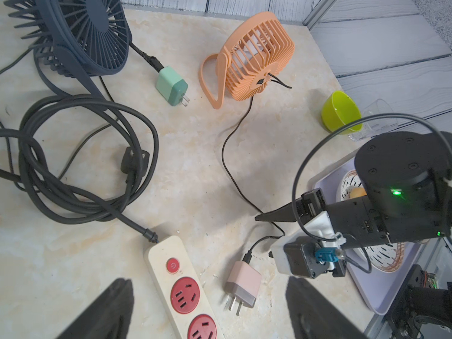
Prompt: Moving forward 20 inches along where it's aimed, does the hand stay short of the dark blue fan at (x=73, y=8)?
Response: no

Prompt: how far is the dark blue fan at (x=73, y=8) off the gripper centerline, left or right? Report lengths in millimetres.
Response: left 140 millimetres

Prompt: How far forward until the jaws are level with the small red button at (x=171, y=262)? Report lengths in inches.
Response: 4.2 inches

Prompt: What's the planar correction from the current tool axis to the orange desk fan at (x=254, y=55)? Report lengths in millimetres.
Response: right 82 millimetres / up 89 millimetres

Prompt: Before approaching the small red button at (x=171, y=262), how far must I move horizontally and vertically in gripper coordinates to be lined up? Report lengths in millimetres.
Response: left 38 millimetres / down 119 millimetres

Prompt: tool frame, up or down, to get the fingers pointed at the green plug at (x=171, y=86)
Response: up

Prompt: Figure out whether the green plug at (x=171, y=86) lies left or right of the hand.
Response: left

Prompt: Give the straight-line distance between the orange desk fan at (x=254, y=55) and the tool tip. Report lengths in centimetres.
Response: 32.3 centimetres

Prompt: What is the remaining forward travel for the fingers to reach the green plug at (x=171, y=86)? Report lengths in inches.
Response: 10.9 inches

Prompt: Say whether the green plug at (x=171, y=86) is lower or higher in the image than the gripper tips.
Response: higher

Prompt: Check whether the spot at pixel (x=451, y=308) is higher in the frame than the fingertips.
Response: no

